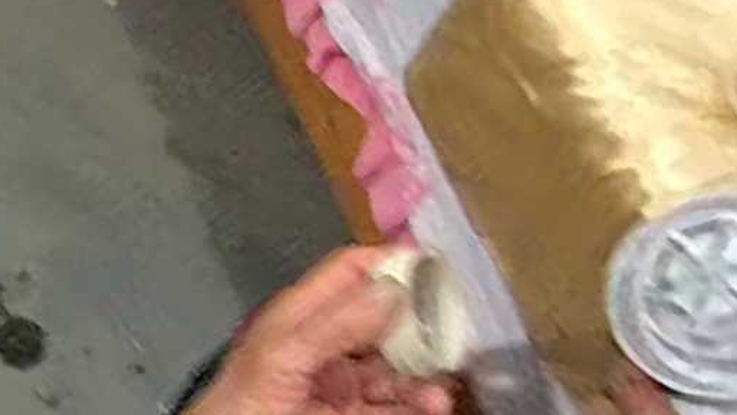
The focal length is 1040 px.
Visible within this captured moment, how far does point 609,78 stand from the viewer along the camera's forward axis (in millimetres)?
578

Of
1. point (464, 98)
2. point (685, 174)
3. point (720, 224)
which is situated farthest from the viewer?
point (464, 98)

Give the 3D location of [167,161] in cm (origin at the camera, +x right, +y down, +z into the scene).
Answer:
(-21.6, -5.0, 110.3)

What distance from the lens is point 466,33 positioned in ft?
2.052

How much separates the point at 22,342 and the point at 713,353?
0.699 m

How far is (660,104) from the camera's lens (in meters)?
0.579

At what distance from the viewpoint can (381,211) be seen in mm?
774

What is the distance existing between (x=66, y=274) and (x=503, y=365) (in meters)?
0.487

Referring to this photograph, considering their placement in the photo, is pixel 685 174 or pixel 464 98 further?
pixel 464 98

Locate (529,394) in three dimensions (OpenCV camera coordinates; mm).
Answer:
(102, 122, 702)

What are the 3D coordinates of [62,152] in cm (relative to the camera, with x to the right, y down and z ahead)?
(-33.1, -6.0, 109.7)

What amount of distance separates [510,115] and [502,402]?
206mm

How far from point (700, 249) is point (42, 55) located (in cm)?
88.2

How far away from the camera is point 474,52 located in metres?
0.623

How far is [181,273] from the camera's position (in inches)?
40.48

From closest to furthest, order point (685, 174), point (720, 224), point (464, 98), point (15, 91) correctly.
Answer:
1. point (720, 224)
2. point (685, 174)
3. point (464, 98)
4. point (15, 91)

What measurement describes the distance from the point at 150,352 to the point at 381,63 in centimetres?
37.7

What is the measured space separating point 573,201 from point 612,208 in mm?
24

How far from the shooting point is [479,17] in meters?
0.620

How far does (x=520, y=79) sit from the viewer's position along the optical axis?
60.7cm

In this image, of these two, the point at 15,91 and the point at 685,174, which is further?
the point at 15,91

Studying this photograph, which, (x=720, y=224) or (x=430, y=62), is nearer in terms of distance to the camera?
(x=720, y=224)

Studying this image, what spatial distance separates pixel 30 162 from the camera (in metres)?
1.091
